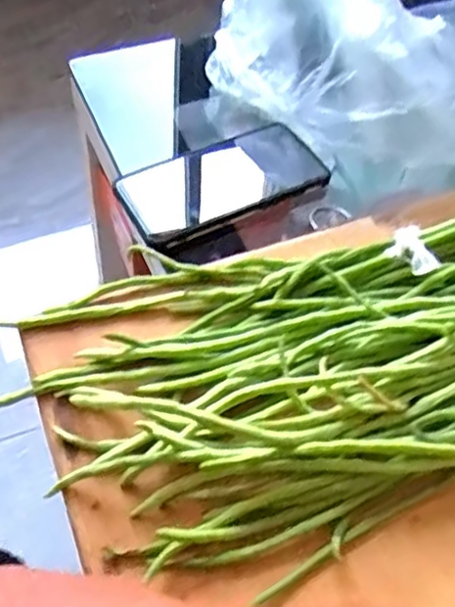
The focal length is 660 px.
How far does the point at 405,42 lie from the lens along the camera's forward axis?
507mm

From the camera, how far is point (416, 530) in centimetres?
37.4

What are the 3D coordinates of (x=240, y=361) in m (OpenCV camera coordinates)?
(0.008, 0.036, 0.415)

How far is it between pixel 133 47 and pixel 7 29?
781 millimetres

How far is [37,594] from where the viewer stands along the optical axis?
0.228 m

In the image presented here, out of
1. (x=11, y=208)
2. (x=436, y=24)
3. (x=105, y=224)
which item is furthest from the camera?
(x=11, y=208)

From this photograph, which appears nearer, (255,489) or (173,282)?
(255,489)

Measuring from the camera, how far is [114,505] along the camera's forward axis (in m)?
0.372

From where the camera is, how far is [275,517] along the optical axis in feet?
1.199

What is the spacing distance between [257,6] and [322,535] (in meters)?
0.443

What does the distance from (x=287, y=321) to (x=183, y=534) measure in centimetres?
15.1

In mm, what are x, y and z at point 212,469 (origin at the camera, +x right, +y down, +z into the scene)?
(-8, 91, 368)

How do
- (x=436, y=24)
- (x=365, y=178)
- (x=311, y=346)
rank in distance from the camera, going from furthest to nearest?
(x=365, y=178), (x=436, y=24), (x=311, y=346)

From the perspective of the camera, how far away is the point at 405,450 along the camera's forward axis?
1.222ft

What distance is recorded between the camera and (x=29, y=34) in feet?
4.225

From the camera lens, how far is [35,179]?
1.094m

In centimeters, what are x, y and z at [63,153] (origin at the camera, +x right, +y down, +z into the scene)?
(-27.8, -25.4, 109.4)

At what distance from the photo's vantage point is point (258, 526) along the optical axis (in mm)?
363

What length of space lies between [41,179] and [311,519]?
0.875 m

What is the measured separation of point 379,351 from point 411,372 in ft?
0.092

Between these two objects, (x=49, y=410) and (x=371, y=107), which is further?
(x=371, y=107)

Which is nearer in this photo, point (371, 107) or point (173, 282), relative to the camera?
point (173, 282)

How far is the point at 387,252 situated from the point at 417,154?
0.135 m
